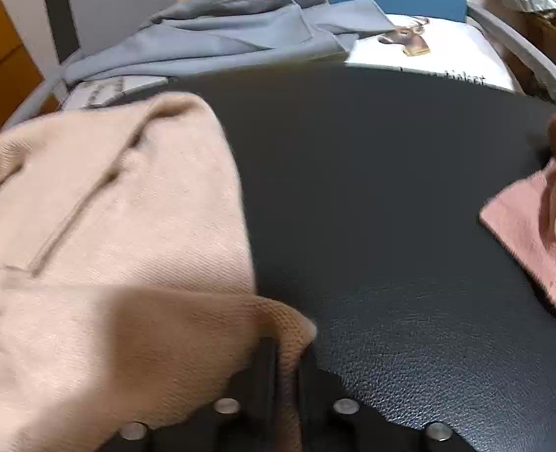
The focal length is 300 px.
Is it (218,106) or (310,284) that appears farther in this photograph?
(218,106)

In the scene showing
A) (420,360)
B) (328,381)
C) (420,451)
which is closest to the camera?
(420,451)

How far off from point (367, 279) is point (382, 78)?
20.9cm

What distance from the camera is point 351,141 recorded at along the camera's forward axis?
0.200 m

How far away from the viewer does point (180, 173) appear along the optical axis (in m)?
0.169

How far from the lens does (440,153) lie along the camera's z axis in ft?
0.608

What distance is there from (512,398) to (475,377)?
26 millimetres

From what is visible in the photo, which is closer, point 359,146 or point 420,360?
point 420,360

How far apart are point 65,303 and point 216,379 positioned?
87 millimetres

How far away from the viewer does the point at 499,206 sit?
0.153 m

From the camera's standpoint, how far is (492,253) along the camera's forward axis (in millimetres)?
137

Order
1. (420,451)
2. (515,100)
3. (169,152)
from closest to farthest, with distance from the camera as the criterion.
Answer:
(420,451) → (169,152) → (515,100)

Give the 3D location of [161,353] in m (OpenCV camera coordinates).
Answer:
(-0.048, 0.050, 0.107)

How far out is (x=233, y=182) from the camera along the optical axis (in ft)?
0.540

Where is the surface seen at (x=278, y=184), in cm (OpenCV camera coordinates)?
(0.0, -2.5, 18.4)

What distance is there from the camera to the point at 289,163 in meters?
0.194

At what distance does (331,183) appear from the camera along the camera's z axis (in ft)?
0.588

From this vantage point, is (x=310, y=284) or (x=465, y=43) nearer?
(x=310, y=284)

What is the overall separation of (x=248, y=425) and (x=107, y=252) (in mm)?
119

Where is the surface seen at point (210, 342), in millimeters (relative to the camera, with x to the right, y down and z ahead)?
(-27, 45, 110)

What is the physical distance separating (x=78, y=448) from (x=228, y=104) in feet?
0.863

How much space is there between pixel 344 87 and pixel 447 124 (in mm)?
94

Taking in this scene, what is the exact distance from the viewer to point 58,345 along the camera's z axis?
10.8cm
